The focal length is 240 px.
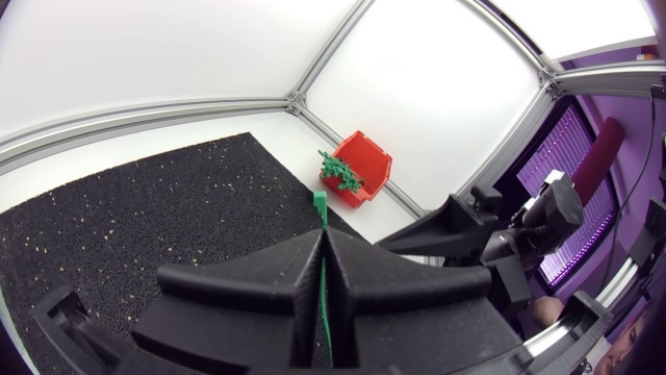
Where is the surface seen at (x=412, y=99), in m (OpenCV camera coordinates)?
(0.308, -0.243, 0.749)

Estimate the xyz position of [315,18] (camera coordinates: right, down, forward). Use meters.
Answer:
(-0.023, -0.463, 0.616)

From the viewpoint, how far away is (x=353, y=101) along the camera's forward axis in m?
0.828

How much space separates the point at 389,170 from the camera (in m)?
0.616

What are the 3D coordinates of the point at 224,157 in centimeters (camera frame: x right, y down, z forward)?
(-19.3, -2.4, 43.2)

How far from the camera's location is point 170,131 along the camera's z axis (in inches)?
15.77

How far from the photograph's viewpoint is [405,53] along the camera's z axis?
71.5 centimetres

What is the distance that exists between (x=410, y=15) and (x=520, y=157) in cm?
209.0

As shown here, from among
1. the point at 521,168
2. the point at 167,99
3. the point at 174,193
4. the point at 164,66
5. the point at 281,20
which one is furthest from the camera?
the point at 521,168

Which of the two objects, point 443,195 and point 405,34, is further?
point 443,195

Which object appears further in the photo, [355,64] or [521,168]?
[521,168]

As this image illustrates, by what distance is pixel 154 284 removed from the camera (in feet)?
0.622

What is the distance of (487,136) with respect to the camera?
26.70 inches

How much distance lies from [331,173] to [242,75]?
363 millimetres

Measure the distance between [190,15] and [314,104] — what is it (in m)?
0.613

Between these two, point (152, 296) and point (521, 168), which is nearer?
point (152, 296)

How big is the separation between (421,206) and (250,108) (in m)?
0.689

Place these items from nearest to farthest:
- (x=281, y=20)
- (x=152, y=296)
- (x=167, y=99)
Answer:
(x=152, y=296)
(x=167, y=99)
(x=281, y=20)

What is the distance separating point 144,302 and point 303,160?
1.713 ft

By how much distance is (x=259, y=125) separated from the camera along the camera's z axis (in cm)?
64.8

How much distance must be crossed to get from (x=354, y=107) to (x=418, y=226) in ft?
2.343

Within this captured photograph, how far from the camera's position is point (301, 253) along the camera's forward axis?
67 millimetres

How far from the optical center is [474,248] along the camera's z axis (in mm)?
161
